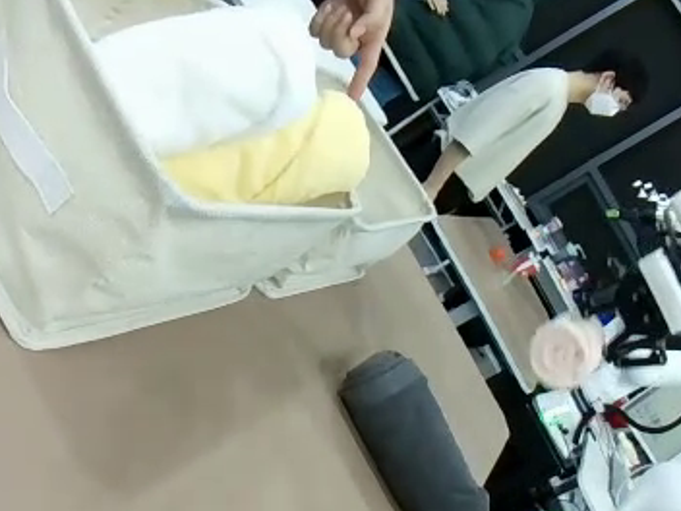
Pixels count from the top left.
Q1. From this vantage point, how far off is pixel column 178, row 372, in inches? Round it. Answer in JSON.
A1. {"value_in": 19}

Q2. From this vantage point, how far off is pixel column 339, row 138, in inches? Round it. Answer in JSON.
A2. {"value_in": 21}

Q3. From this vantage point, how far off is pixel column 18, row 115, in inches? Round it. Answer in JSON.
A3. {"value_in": 14}

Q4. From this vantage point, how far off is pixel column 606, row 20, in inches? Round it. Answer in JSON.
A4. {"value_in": 153}

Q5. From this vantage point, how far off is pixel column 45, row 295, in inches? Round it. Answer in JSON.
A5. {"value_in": 14}

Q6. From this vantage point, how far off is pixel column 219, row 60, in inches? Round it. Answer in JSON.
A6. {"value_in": 16}

